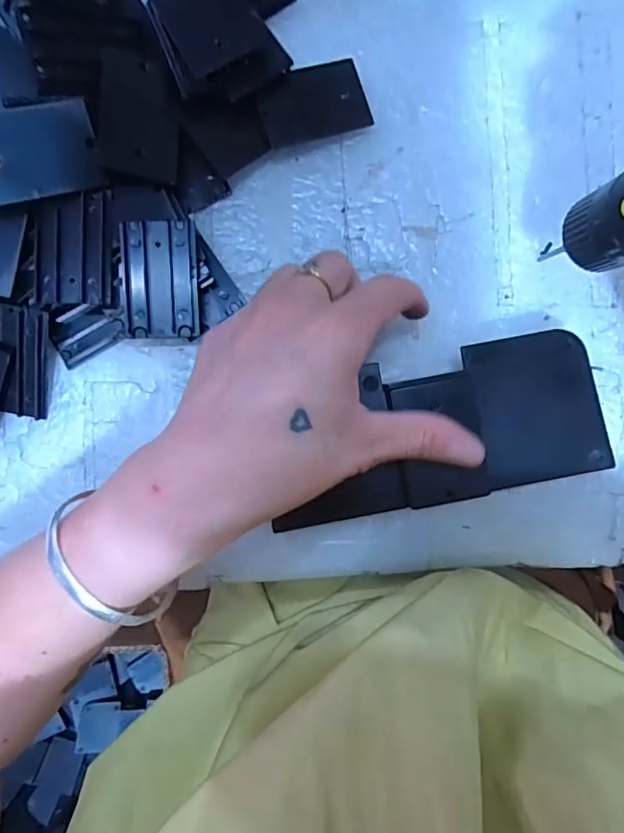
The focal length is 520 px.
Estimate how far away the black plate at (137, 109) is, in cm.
24.3
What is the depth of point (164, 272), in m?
0.251
